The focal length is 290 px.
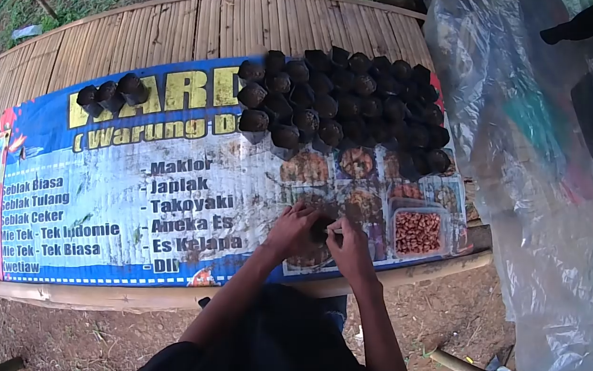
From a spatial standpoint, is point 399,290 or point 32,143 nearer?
point 32,143

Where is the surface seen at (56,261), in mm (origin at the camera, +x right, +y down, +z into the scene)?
(-613, 178, 533)

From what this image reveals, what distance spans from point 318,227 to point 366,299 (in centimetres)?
19.2

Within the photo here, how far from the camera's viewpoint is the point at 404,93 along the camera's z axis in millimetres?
701

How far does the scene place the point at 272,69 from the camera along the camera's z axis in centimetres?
65.1

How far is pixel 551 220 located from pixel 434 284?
0.906 meters

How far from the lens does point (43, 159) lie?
577mm

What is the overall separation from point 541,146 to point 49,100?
160.1cm

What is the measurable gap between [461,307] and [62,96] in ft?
7.224

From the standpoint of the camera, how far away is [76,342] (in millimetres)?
1124

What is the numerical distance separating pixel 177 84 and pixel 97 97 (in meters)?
0.212

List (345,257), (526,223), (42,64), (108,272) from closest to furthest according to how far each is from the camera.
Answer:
(345,257) < (108,272) < (42,64) < (526,223)

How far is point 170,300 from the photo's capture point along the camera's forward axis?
57.2 cm

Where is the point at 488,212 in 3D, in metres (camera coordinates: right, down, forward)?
(0.778, 0.091, 0.985)

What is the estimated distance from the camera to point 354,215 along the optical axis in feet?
2.205

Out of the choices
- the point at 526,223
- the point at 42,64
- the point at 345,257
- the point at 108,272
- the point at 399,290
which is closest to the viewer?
the point at 345,257

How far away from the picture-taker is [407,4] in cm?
100.2

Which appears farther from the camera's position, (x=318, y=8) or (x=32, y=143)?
(x=318, y=8)

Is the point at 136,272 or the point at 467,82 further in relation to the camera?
the point at 467,82

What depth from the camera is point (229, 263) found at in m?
0.611

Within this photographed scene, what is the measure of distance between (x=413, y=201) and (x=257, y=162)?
1.325 feet

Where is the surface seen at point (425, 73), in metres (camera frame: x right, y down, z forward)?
(0.355, -0.314, 0.706)

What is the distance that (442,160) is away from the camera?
0.678 meters
